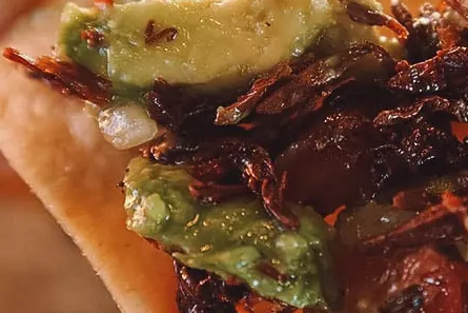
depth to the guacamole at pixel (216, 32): 13 cm.
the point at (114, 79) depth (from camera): 14 cm.
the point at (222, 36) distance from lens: 13 cm.
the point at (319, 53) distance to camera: 14 cm.
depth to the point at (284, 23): 13 cm.
